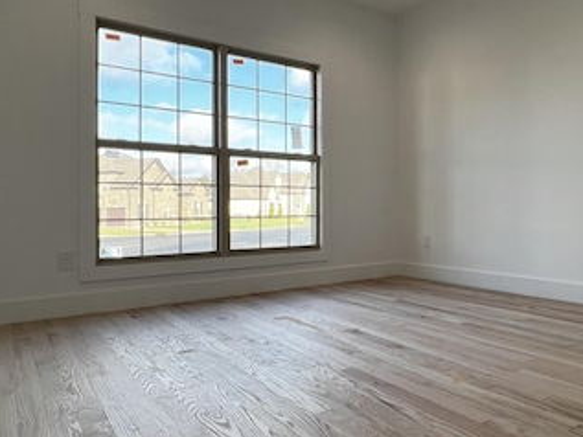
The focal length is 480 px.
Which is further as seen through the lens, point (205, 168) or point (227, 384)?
point (205, 168)

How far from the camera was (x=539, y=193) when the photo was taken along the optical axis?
10.9ft

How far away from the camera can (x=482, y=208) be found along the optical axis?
3840 millimetres

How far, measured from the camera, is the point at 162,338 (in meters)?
2.83

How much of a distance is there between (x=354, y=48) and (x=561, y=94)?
7.07ft

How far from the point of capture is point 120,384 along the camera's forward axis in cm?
212

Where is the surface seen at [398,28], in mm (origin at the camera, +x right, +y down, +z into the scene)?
(1145, -2004, 4805)

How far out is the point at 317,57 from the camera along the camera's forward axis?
444cm

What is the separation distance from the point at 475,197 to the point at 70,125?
10.1 ft

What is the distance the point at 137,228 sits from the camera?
3.90 metres

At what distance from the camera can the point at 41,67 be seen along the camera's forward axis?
356 centimetres

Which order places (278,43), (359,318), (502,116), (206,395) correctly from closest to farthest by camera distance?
(206,395)
(359,318)
(502,116)
(278,43)

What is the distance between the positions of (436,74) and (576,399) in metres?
3.47

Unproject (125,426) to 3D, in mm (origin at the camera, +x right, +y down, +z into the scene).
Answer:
(-484, 655, 1698)

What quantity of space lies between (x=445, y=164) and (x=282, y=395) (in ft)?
9.95

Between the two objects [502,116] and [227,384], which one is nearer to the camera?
[227,384]

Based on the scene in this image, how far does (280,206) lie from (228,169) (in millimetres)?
567

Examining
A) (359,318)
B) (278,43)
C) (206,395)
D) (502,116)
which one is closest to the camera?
(206,395)

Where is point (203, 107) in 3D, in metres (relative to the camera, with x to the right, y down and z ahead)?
(-0.65, -0.91, 4.13)

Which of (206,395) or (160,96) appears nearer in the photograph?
(206,395)

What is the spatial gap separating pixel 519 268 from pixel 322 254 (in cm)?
179

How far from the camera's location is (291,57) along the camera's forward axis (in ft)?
14.2

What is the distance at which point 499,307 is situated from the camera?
3084 mm
